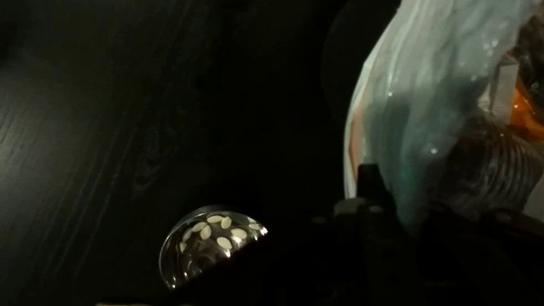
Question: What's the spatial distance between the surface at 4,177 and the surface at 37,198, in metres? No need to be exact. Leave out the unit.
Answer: 0.04

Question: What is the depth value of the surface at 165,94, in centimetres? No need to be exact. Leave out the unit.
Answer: 45

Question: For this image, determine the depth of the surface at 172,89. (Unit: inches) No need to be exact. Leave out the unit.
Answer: 18

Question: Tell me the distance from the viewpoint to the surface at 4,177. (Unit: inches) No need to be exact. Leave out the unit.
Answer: 18

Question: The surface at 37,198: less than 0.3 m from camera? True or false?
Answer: false

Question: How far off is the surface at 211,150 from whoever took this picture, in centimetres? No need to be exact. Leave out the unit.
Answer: 48

